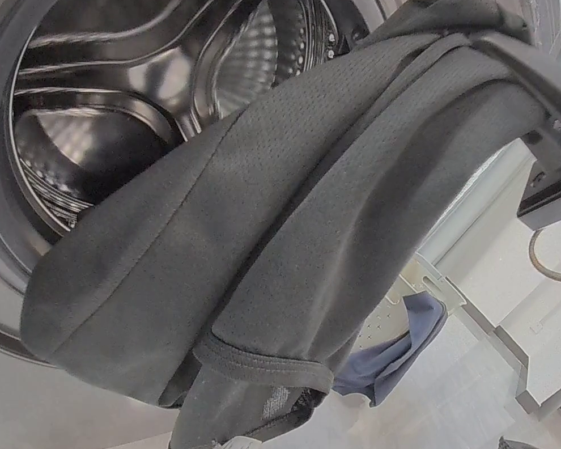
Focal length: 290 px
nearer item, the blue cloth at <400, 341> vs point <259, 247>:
point <259, 247>
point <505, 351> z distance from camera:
178.8 centimetres
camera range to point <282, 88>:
10.5 centimetres
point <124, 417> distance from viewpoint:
32.9 centimetres
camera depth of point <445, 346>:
130.9 centimetres
